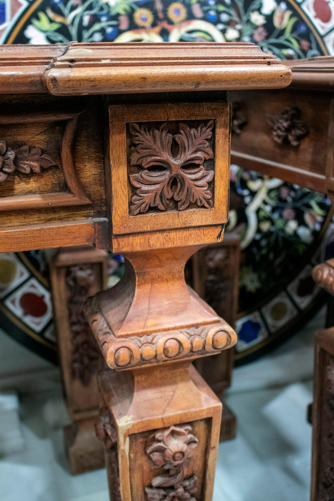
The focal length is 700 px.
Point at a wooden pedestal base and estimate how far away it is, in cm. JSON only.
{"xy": [83, 447], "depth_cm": 97.0}
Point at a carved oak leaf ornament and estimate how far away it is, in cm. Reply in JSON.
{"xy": [170, 167], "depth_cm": 57.0}
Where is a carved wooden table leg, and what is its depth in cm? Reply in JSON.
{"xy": [79, 349], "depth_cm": 97.0}
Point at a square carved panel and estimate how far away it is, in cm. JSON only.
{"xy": [168, 166], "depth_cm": 57.0}
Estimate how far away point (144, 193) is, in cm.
57.2
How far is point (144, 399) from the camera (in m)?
0.631
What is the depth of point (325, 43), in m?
1.096
